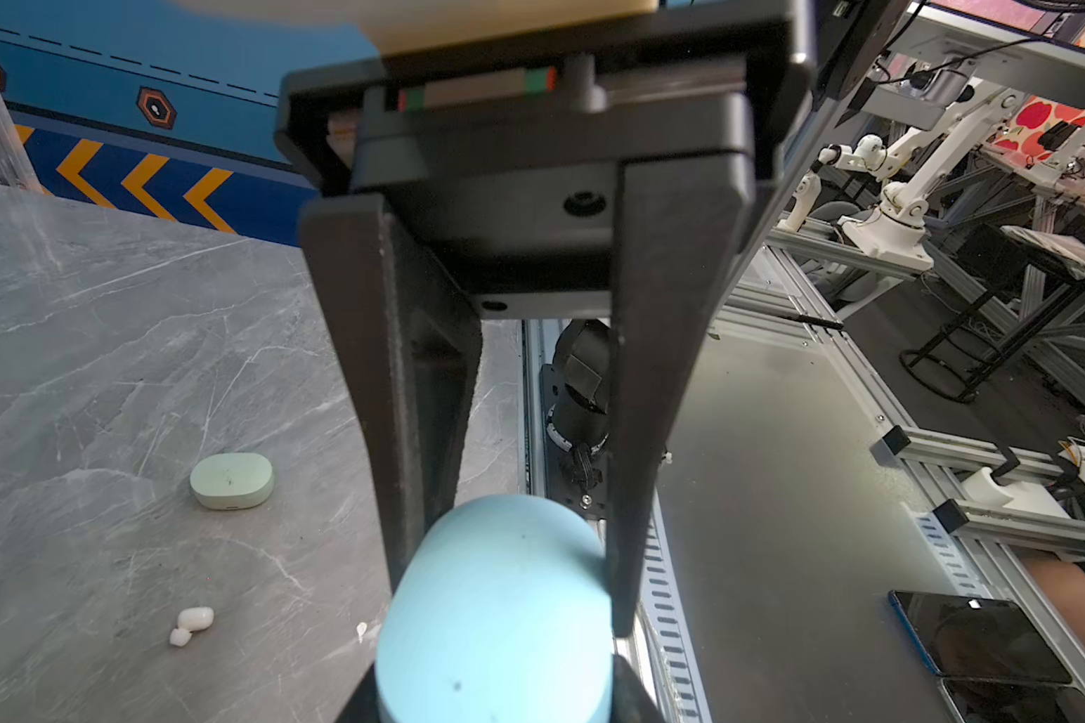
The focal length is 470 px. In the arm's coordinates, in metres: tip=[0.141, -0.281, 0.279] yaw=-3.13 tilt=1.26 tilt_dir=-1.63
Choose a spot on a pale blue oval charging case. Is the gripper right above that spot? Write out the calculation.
Pale blue oval charging case: at (494, 660)
Where the gripper would land: (501, 680)
Error right in the image: about -0.005 m
Error up in the image: about -0.004 m
Image right, in the arm's axes = (cos(yaw), sin(yaw)) = (cos(-3.13), sin(-3.13)) = (-1.000, -0.012)
Image up, in the arm's axes = (-sin(yaw), cos(yaw)) = (0.012, -1.000)
Move = error right * image right + error up * image up = -0.005 * (-1.000, -0.012) + (-0.004) * (0.012, -1.000) = (0.005, 0.004) m
Target = tip + move = (0.141, -0.281) + (0.005, 0.004) = (0.146, -0.277) m
Length of the move = sqrt(0.005^2 + 0.004^2) = 0.006 m
Lined up (within 0.02 m)? 0.006 < 0.02, so yes
